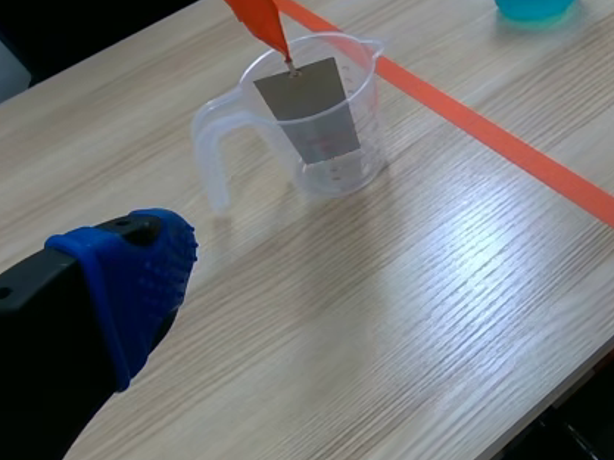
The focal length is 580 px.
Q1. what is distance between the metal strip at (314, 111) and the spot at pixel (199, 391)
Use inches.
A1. around 7.0 inches

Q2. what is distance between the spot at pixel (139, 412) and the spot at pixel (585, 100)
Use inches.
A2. around 14.3 inches

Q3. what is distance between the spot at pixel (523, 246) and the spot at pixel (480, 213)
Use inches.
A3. around 1.5 inches

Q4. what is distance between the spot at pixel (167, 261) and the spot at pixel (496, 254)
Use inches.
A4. around 10.9 inches

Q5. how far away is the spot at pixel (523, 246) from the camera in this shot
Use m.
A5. around 0.340 metres

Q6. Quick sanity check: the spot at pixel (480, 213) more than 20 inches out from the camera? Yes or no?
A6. no

